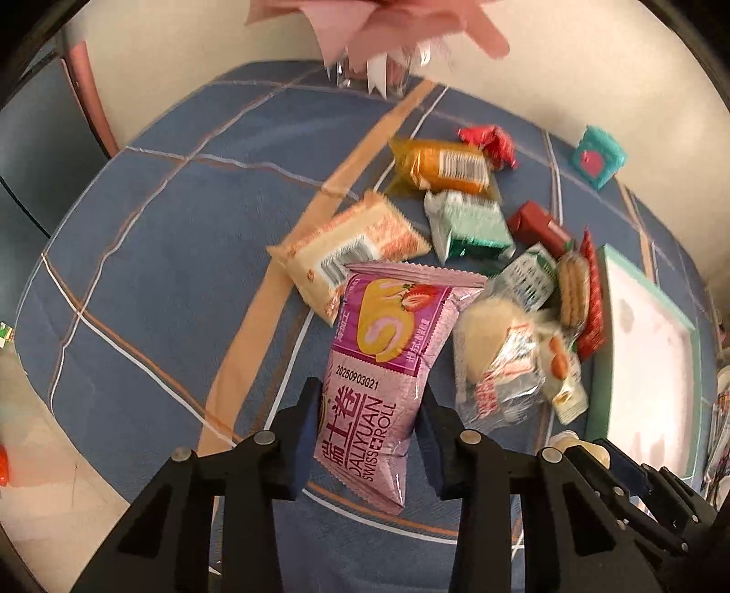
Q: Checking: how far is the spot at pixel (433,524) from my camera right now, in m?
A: 0.140 m
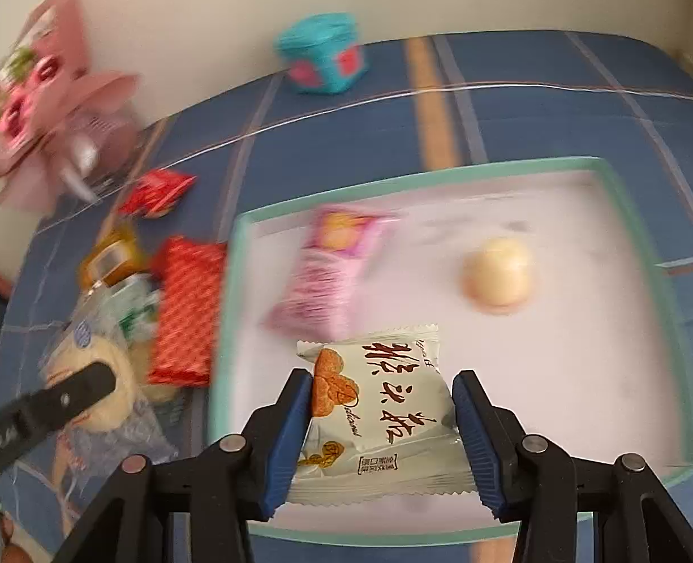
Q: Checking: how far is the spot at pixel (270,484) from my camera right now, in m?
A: 0.070 m
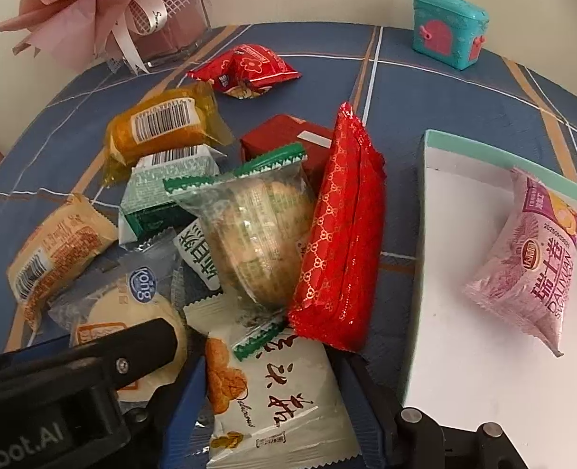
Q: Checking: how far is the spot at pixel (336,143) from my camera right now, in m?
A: 0.130 m
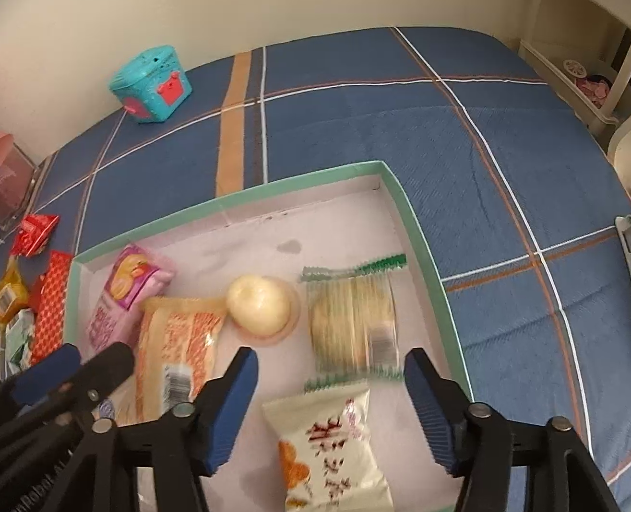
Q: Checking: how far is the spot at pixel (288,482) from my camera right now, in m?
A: 0.129 m
